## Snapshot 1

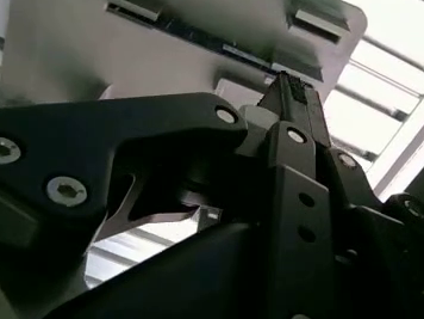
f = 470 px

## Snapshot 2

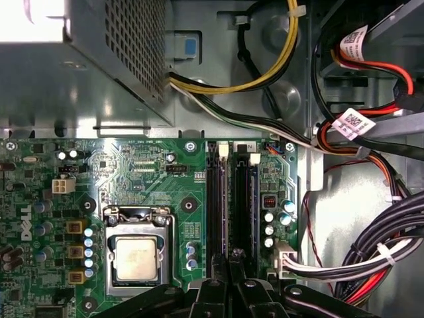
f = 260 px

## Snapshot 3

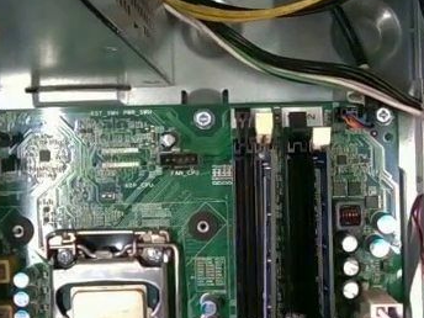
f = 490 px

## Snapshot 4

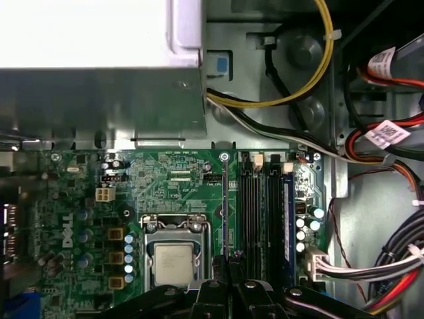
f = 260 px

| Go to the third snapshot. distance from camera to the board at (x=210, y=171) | 20 cm |
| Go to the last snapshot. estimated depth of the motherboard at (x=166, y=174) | 21 cm |
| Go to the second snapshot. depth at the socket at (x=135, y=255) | 19 cm |
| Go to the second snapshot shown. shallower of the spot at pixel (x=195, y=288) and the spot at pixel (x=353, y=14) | the spot at pixel (x=195, y=288) |
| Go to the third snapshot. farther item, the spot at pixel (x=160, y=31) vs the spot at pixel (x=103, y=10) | the spot at pixel (x=160, y=31) |
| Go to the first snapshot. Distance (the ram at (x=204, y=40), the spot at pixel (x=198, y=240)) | 23 cm |
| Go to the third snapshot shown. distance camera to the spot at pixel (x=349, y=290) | 18 cm |
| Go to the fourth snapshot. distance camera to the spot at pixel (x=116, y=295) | 20 cm |
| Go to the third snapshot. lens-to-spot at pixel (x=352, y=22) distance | 21 cm |
